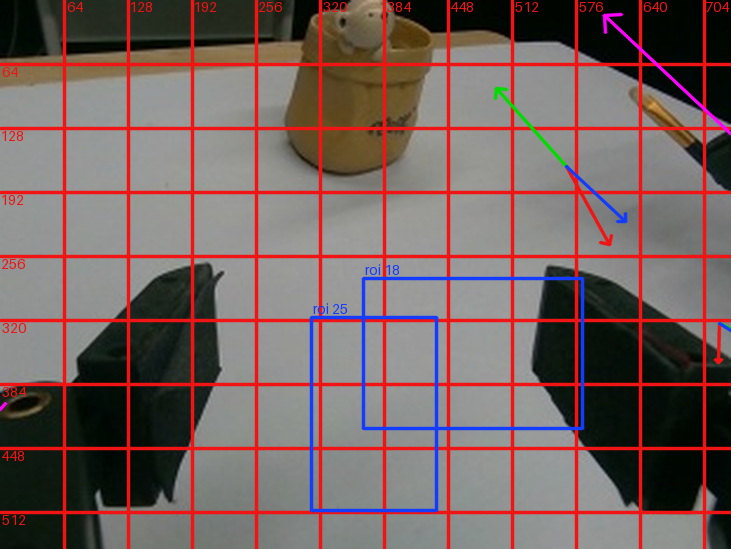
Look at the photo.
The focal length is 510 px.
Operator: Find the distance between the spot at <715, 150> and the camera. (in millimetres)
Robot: 283
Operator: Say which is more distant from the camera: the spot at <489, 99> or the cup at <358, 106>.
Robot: spot at <489, 99>
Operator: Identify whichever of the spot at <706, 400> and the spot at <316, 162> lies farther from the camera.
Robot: spot at <316, 162>
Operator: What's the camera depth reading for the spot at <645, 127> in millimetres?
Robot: 488
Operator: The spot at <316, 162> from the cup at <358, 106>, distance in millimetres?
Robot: 45
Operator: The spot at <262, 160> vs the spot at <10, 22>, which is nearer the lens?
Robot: spot at <262, 160>
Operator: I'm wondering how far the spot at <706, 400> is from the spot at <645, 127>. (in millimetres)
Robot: 493
